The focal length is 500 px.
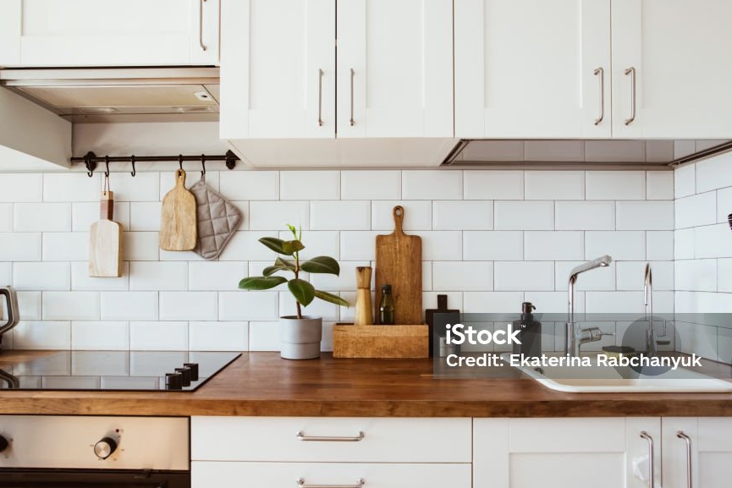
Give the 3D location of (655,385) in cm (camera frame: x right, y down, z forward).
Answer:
(75, 37, 132)

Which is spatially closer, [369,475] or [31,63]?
[369,475]

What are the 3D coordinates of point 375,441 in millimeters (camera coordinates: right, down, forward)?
(21, 466, 1180)

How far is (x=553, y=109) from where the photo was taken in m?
1.46

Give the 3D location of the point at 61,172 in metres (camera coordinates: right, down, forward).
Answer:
(-1.15, -0.27, 1.85)

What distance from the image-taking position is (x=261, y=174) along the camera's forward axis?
185 cm

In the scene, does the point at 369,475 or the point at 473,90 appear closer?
the point at 369,475

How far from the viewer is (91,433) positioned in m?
1.16

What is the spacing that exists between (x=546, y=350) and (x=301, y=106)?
1207mm

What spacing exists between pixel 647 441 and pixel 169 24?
5.55 feet

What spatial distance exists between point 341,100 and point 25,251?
4.39 ft

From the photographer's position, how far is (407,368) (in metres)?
1.53

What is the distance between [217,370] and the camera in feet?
4.79

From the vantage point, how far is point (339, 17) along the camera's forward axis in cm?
145

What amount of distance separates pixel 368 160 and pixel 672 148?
0.97 metres

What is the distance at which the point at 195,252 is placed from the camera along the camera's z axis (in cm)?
183

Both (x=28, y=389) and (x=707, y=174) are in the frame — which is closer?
(x=28, y=389)

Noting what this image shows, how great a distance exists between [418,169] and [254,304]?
31.0 inches

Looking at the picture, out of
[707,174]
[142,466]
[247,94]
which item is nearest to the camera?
[142,466]

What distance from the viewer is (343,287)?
184cm

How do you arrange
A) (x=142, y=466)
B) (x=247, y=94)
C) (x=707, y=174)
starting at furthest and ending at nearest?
1. (x=707, y=174)
2. (x=247, y=94)
3. (x=142, y=466)

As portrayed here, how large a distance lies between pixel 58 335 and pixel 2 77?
0.91m

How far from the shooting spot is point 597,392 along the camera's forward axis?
1.24 metres
